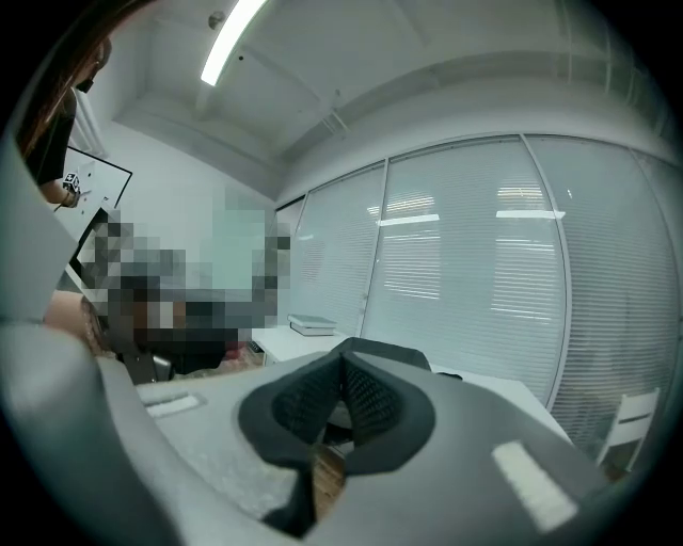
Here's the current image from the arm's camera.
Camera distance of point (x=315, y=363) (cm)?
9.0 centimeters
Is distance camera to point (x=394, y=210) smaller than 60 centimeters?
nope
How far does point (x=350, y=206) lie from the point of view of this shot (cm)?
143.3 centimeters
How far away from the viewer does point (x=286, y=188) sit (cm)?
264.9 centimeters
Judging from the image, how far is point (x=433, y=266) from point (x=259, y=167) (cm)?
337.1 centimeters
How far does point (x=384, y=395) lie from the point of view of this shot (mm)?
64 millimeters
